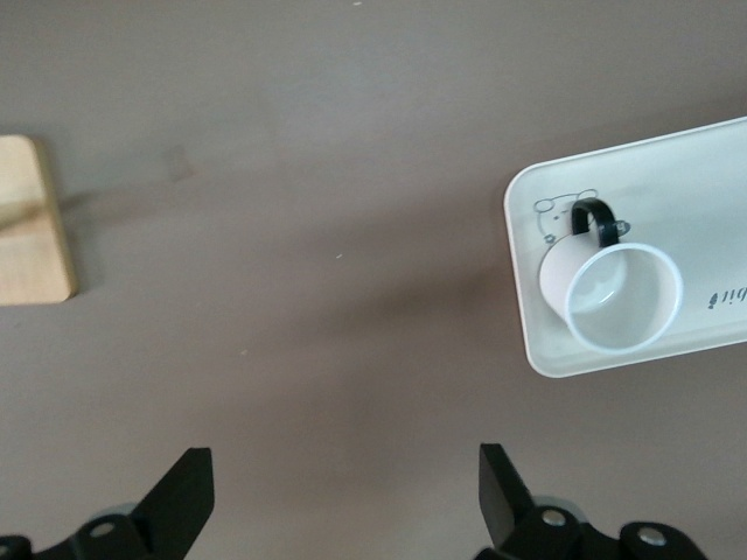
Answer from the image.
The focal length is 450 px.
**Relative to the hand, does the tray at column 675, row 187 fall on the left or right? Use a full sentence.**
To line up with the tray at column 675, row 187, the gripper must shift right.

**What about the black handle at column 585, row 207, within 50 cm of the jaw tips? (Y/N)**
Y

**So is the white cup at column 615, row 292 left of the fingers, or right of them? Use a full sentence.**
Relative to the gripper, the white cup at column 615, row 292 is on the right.

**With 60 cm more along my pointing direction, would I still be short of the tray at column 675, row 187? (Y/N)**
N

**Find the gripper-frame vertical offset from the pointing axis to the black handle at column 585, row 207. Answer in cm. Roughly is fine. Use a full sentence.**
The up/down offset of the black handle at column 585, row 207 from the tool axis, in the gripper frame, is 11 cm up.

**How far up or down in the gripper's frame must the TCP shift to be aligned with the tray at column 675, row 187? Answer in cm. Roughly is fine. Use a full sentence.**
In the end effector's frame, the vertical correction needed to align with the tray at column 675, row 187 is 13 cm up.

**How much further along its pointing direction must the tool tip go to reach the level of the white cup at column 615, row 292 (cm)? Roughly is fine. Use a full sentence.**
The axial distance from the jaws to the white cup at column 615, row 292 is 29 cm.

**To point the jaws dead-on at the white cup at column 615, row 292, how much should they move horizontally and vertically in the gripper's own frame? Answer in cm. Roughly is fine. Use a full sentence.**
The sideways and vertical offset from the gripper's axis to the white cup at column 615, row 292 is 25 cm right and 3 cm up.

